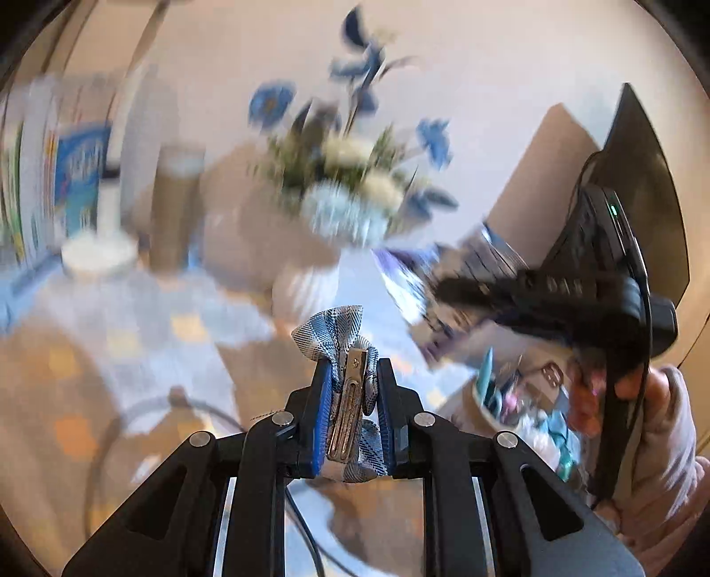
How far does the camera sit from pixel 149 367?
0.235 meters

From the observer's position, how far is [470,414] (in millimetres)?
255

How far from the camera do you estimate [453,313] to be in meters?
0.187

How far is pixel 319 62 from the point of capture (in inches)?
10.96

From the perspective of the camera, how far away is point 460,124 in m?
0.336

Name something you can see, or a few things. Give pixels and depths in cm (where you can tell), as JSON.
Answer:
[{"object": "sleeve", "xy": [666, 466]}, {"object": "blue plaid bow hair clip", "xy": [342, 391], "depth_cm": 11.0}]

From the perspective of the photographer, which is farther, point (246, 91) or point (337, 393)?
point (246, 91)

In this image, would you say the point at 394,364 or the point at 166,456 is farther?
the point at 394,364

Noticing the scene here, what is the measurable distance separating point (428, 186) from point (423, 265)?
25.2cm

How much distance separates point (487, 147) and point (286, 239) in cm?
36.6

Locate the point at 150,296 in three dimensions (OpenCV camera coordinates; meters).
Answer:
(-0.282, 0.001, 0.304)

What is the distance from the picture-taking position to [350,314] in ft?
0.435

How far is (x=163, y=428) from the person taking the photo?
19.6 centimetres

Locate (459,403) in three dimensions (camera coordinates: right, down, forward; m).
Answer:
(0.120, 0.120, 0.272)

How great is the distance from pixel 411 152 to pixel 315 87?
17.3 cm

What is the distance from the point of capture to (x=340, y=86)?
11.63 inches

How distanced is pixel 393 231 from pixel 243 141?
0.280m

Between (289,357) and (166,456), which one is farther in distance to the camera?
(289,357)
